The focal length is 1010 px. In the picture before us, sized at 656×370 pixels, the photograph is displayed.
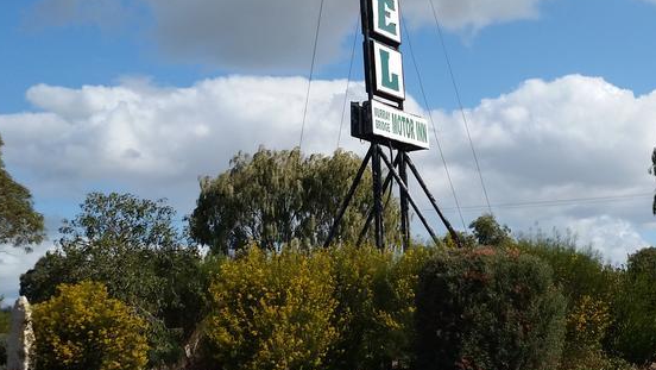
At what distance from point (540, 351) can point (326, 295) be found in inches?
122

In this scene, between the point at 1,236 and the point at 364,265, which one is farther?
the point at 1,236

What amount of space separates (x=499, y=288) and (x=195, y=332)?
6.00m

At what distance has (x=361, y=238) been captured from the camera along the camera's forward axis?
63.0 feet

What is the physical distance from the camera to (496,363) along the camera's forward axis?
13.2m

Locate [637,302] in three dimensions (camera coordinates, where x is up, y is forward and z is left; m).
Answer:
(-1.97, 16.37, -5.17)

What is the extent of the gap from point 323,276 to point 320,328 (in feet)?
3.01

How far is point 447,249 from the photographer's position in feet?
46.0

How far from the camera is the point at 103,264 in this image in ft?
67.3

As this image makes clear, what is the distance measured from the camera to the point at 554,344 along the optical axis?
13416 mm

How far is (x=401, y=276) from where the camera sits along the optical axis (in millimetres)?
14718

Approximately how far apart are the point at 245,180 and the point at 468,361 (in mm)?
27147

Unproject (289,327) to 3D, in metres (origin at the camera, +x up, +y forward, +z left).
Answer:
(-1.93, 13.69, 0.51)

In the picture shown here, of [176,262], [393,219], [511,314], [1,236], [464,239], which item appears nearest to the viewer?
[511,314]

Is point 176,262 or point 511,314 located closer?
point 511,314

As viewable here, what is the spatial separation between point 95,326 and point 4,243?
17.9 metres

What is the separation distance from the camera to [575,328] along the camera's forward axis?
15.3 m

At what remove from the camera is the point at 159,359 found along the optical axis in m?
17.8

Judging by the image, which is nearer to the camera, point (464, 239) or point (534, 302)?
point (534, 302)

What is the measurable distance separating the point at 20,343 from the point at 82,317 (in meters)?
2.53

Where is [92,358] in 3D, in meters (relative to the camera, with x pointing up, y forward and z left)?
(-2.74, 16.31, 3.69)

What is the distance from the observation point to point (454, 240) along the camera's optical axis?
19.1 m

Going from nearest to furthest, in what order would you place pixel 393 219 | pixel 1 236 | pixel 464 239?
pixel 464 239 → pixel 1 236 → pixel 393 219
